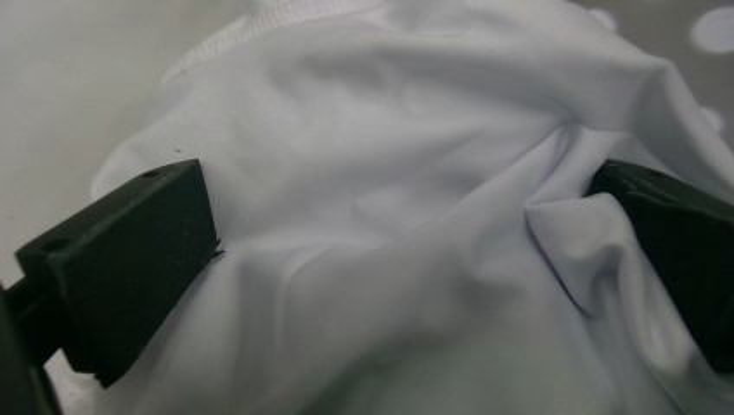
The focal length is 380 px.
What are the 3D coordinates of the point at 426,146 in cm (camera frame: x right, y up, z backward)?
(1.5, 1.6, -9.7)

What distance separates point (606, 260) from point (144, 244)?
9.5 cm

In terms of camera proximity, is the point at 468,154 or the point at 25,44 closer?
the point at 468,154

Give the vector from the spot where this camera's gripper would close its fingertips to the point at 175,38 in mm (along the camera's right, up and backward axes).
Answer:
(-71, 53, -21)

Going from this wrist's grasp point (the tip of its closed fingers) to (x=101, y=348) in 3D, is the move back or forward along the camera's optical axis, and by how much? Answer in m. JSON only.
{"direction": "back", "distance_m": 0.047}

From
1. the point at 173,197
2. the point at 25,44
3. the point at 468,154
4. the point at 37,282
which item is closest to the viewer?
the point at 37,282

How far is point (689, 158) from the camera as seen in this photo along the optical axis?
0.295 feet

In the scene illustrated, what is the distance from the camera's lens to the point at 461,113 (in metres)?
0.10

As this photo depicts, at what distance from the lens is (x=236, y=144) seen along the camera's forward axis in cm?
9.6

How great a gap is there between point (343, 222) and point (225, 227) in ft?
0.10

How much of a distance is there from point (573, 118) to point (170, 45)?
129 mm

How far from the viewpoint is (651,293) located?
0.08 meters

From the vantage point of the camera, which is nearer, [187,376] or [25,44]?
[187,376]

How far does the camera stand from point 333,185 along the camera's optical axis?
97 mm

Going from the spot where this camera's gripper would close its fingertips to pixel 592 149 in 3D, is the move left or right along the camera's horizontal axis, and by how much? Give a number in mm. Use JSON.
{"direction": "right", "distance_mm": 51}

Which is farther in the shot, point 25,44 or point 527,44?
point 25,44

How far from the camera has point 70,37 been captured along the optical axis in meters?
0.12

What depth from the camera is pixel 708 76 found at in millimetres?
143

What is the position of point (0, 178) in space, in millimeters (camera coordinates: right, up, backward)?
(-117, 9, -119)

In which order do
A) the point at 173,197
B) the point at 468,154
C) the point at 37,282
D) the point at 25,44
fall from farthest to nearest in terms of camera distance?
the point at 25,44 > the point at 468,154 > the point at 173,197 > the point at 37,282

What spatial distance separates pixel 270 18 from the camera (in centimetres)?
10.4

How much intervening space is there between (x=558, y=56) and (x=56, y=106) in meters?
0.15

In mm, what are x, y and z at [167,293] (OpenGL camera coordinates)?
(-41, -17, -76)

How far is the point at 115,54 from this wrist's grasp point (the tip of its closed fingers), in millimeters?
103

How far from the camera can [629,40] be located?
5.63 inches

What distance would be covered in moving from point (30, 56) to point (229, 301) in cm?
11.1
